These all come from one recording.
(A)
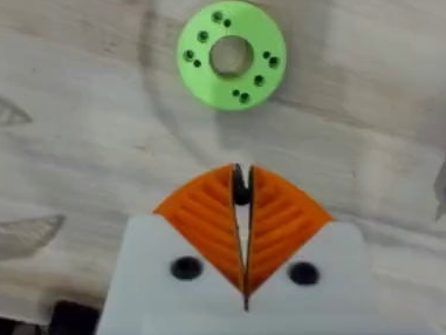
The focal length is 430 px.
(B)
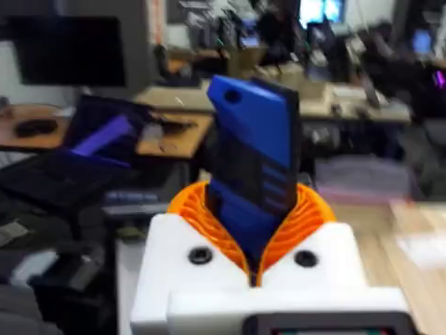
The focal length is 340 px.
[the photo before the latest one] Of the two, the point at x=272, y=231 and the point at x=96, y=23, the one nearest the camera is the point at x=272, y=231.
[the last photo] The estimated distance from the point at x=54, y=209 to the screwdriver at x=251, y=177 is 782 millimetres.
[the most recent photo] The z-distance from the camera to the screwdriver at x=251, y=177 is 162 millimetres.
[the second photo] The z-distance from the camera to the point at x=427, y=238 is 752 millimetres.
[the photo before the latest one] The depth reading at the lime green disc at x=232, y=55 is 360 millimetres.
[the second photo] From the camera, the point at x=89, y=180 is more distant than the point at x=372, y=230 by 139 millimetres.
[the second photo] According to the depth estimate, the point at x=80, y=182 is 913 millimetres from the camera.
